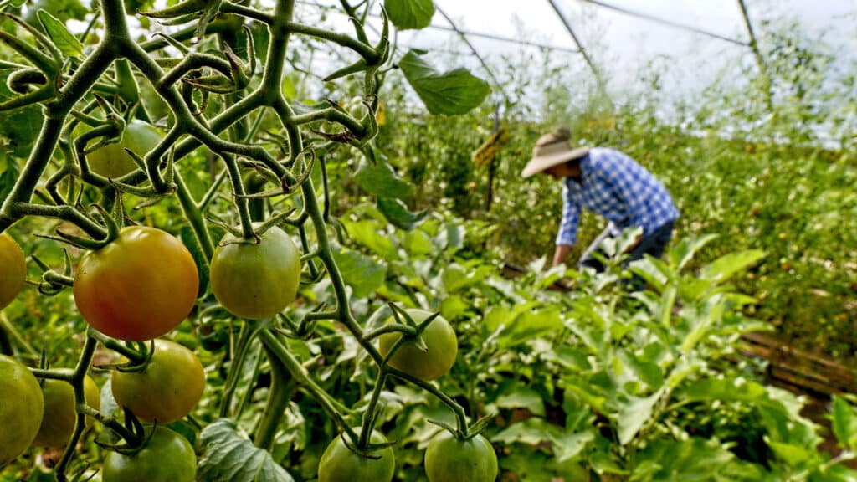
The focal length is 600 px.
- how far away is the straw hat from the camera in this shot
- 3.40 m
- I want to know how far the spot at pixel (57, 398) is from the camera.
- 0.61 m
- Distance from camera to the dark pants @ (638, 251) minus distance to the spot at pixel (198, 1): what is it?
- 2.66 m
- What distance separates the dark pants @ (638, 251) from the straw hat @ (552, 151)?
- 0.72 m
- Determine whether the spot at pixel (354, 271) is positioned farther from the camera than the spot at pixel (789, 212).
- No
